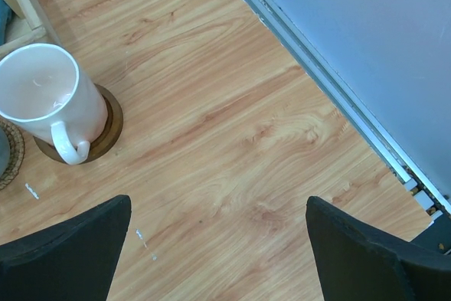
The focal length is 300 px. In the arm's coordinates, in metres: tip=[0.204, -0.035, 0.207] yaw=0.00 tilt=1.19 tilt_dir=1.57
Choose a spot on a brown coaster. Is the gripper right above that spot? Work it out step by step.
Brown coaster: pixel (102, 145)
Where the gripper would land: (223, 238)
Offset right in the image ≈ -0.148 m
Offset up in the image ≈ 0.109 m
Image right, in the arm's axes = (cos(yaw), sin(yaw)) = (cos(0.00), sin(0.00)) = (1.000, 0.000)
Image up, in the arm's axes = (-sin(yaw), cos(yaw)) = (0.000, 1.000)
Move = offset right × image right + offset up × image up = -0.148 × (1.000, 0.000) + 0.109 × (0.000, 1.000) = (-0.148, 0.109) m
Goal = tip + move = (0.204, -0.035) + (-0.148, 0.109) = (0.056, 0.074) m
Distance to move = √((-0.148)² + 0.109²) = 0.184 m
Lined up (within 0.02 m)? 0.184 ≥ 0.02, so no
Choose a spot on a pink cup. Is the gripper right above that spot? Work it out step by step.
Pink cup: pixel (40, 90)
Where the gripper would land: (223, 238)
Offset right in the image ≈ -0.208 m
Offset up in the image ≈ 0.158 m
Image right, in the arm's axes = (cos(yaw), sin(yaw)) = (cos(0.00), sin(0.00)) = (1.000, 0.000)
Image up, in the arm's axes = (-sin(yaw), cos(yaw)) = (0.000, 1.000)
Move = offset right × image right + offset up × image up = -0.208 × (1.000, 0.000) + 0.158 × (0.000, 1.000) = (-0.208, 0.158) m
Goal = tip + move = (0.204, -0.035) + (-0.208, 0.158) = (-0.004, 0.123) m
Distance to move = √((-0.208)² + 0.158²) = 0.261 m
Lined up (within 0.02 m)? 0.261 ≥ 0.02, so no
